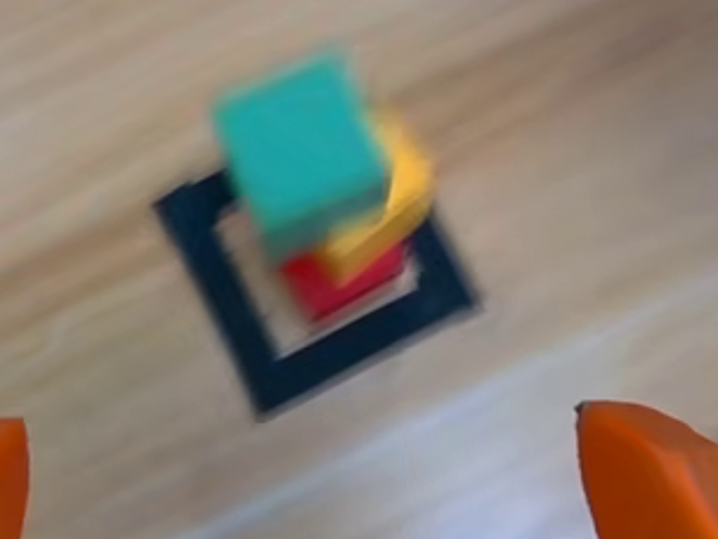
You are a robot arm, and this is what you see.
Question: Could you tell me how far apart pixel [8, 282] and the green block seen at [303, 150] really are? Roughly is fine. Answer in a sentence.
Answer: Pixel [8, 282] and the green block seen at [303, 150] sit about 0.17 m from each other.

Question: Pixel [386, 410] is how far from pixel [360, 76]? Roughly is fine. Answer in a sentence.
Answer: The Euclidean distance from pixel [360, 76] to pixel [386, 410] measures 0.14 m.

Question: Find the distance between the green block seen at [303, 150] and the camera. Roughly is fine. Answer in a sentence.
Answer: Measured from the camera, the green block seen at [303, 150] is 0.27 m away.

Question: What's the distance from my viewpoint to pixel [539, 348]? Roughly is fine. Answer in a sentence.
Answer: In camera coordinates, pixel [539, 348] has a depth of 0.38 m.

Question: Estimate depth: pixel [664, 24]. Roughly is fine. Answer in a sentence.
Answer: From where the picture was taken, pixel [664, 24] is about 0.42 m away.

